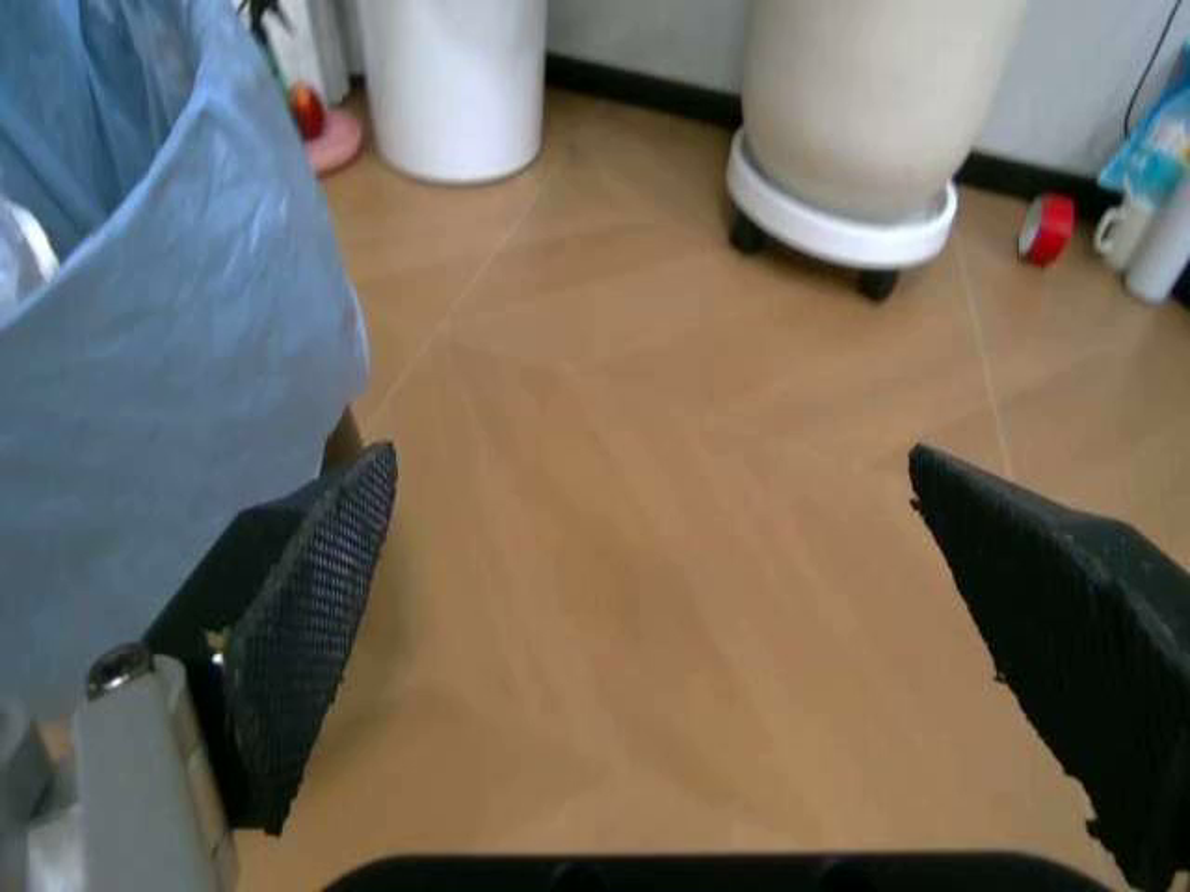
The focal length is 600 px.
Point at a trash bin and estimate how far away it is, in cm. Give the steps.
Position in the image: (452, 65)
Opposite edges: (369, 91), (542, 91)
Size in pixels = 542 - 369 = 173 px
Real size ~ 32.8 cm
Distance from the camera = focal length * real size / size in pixels = 600 * 32.8 / 173 = 113.8 cm
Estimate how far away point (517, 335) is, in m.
0.901
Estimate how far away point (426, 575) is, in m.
0.645
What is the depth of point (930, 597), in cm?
67.2
